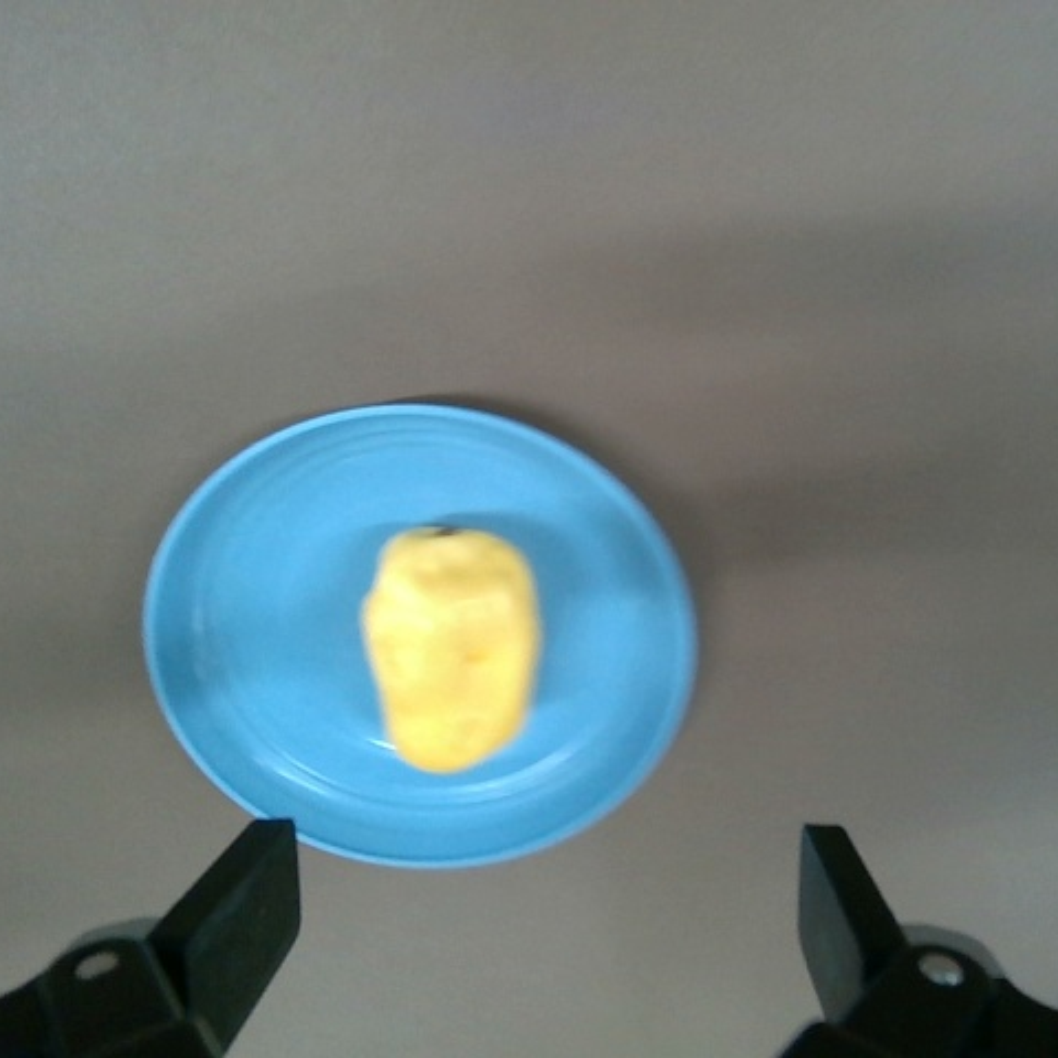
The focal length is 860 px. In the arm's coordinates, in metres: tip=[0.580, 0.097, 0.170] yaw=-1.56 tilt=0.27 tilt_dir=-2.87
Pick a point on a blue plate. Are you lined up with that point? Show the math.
Blue plate: pixel (234, 554)
Spot straight below the gripper: (546, 527)
Gap right in the image ≈ -0.114 m
Gap up in the image ≈ -0.005 m
Image right, in the arm's axes = (cos(yaw), sin(yaw)) = (cos(-1.56), sin(-1.56)) = (0.011, -1.000)
Image up, in the arm's axes = (-sin(yaw), cos(yaw)) = (1.000, 0.011)
Move = gap right × image right + gap up × image up = -0.114 × (0.011, -1.000) + (-0.005) × (1.000, 0.011) = (-0.006, 0.114) m
Target = tip + move = (0.580, 0.097) + (-0.006, 0.114) = (0.574, 0.211) m
Distance to move = √((-0.006)² + 0.114²) = 0.114 m
Lined up (within 0.02 m)? 0.114 ≥ 0.02, so no
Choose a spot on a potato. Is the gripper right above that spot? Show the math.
Potato: pixel (452, 646)
Spot straight below the gripper: (546, 527)
Gap right in the image ≈ -0.032 m
Gap up in the image ≈ -0.024 m
Image right, in the arm's axes = (cos(yaw), sin(yaw)) = (cos(-1.56), sin(-1.56)) = (0.011, -1.000)
Image up, in the arm's axes = (-sin(yaw), cos(yaw)) = (1.000, 0.011)
Move = gap right × image right + gap up × image up = -0.032 × (0.011, -1.000) + (-0.024) × (1.000, 0.011) = (-0.024, 0.032) m
Target = tip + move = (0.580, 0.097) + (-0.024, 0.032) = (0.556, 0.129) m
Distance to move = √((-0.024)² + 0.032²) = 0.040 m
Lined up (within 0.02 m)? 0.040 ≥ 0.02, so no
